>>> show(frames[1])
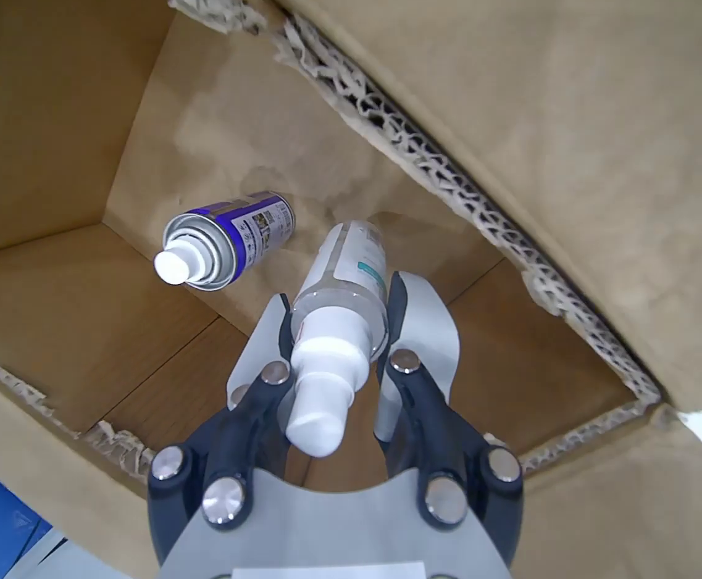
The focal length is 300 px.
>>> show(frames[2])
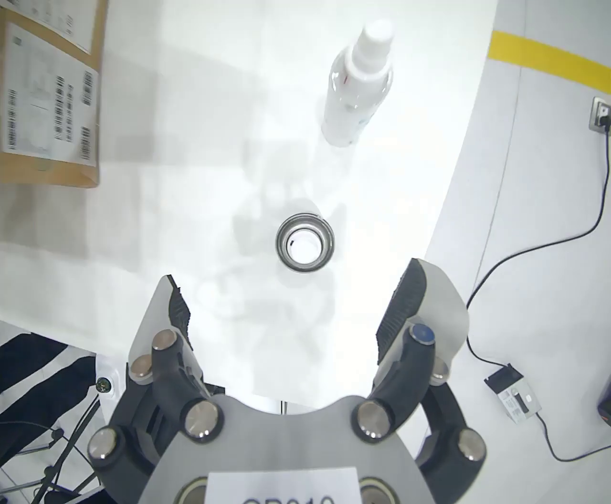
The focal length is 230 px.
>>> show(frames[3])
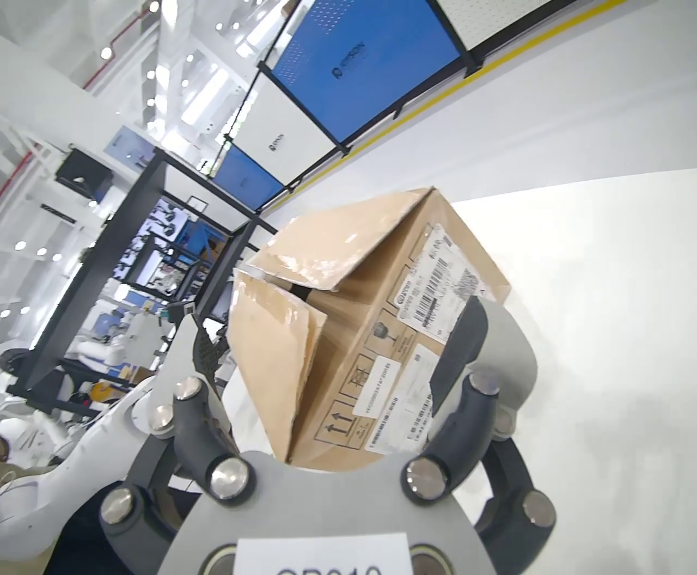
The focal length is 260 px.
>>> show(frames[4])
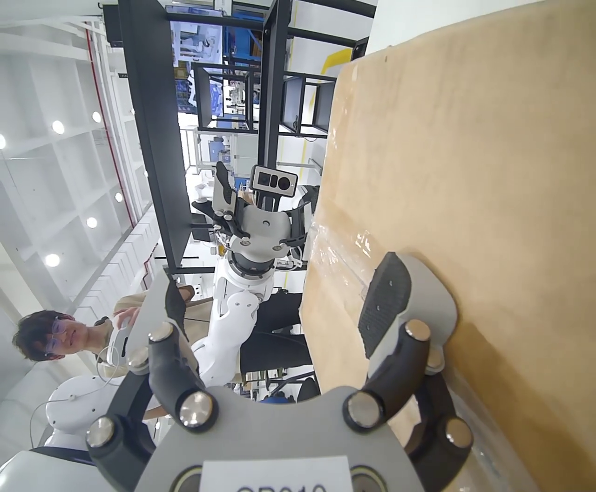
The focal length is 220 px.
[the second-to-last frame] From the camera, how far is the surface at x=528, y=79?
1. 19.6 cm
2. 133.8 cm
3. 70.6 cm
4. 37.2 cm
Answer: 2
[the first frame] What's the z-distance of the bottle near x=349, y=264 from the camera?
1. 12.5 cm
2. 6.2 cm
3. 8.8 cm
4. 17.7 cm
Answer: 1
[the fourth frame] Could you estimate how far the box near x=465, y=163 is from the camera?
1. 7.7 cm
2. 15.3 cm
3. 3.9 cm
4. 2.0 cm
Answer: 1
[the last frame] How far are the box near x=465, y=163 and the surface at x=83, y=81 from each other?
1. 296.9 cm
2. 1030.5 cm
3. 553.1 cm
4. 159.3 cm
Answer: 3
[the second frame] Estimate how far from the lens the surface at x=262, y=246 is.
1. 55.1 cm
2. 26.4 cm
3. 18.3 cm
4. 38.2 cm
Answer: 2
